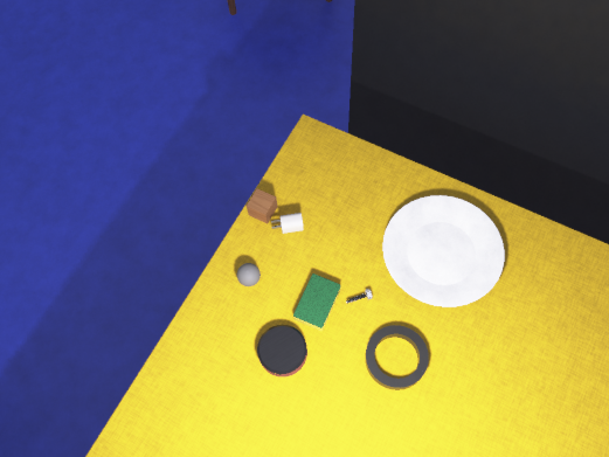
### Could you estimate how far the ball at column 248, row 275 is from the camera?
approx. 1103 millimeters

### Depth estimate for the surface at column 34, row 323, please.
approx. 1922 millimeters

### Depth of the sponge at column 317, row 302 from the viewer?
approx. 1094 millimeters

